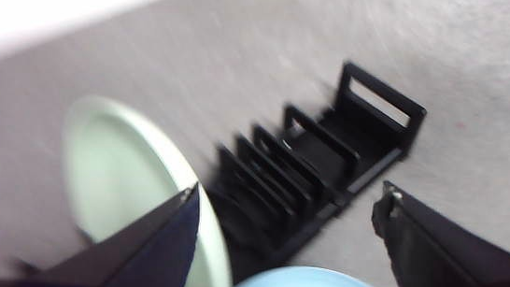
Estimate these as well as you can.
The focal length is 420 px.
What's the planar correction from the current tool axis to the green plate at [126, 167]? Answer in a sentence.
The alignment correction needed for the green plate at [126, 167] in the gripper frame is 13.4 centimeters left and 9.3 centimeters down.
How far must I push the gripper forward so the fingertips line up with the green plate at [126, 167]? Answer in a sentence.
The forward offset of the green plate at [126, 167] from the gripper's fingertips along the gripper's pointing direction is 19.4 centimeters.
